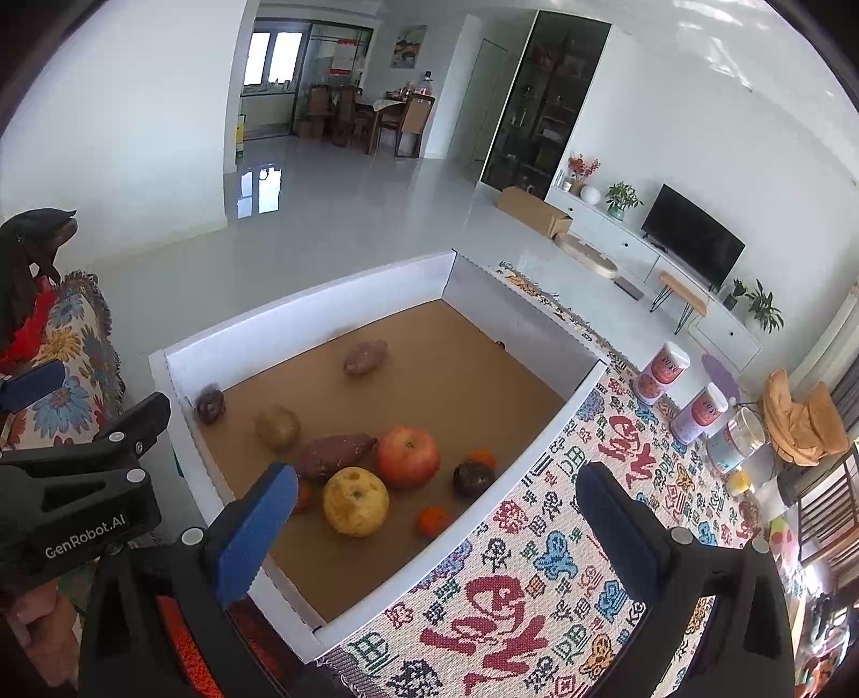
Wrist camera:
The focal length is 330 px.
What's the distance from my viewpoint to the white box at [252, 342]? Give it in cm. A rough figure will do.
About 34 cm from the camera.

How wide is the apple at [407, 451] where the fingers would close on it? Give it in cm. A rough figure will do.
Maybe 6 cm.

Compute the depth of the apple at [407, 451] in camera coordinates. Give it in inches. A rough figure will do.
It's 12 in away.

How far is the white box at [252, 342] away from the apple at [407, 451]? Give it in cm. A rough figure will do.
About 22 cm apart.

